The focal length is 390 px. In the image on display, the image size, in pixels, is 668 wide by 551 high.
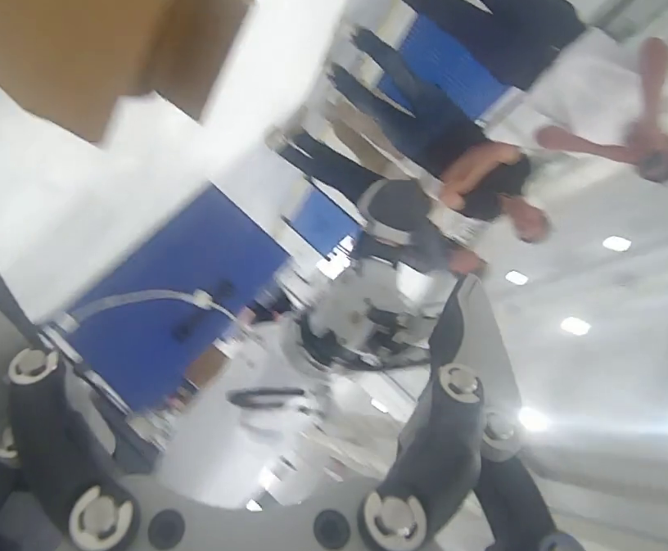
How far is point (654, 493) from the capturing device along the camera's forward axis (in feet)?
15.450

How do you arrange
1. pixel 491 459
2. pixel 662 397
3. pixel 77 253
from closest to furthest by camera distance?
pixel 491 459 < pixel 77 253 < pixel 662 397

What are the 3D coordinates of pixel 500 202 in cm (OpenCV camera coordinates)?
(93.3, -41.5, 240.0)

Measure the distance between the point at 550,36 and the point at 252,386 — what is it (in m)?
1.949

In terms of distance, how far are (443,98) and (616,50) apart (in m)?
0.801

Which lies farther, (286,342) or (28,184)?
(286,342)

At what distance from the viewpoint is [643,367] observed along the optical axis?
4.763 meters

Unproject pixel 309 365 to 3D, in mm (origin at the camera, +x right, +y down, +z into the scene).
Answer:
(-22, 80, 357)

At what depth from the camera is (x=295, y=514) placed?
62 millimetres

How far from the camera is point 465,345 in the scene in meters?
0.104

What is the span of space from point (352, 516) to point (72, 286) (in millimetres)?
549

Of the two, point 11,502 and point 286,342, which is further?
point 286,342

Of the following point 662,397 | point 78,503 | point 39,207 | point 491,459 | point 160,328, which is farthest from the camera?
point 662,397

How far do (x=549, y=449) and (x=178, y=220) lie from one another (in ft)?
21.226

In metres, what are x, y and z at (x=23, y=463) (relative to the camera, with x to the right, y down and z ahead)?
(-0.056, 0.035, 0.062)

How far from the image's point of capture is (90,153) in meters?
0.317

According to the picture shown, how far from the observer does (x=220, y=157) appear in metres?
0.597

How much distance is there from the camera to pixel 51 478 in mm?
60

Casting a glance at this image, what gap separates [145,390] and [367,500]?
26.27 inches

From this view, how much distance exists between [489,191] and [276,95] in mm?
2028

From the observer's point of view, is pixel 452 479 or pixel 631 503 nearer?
pixel 452 479

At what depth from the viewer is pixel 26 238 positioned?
1.059 ft

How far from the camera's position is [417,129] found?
2.321m
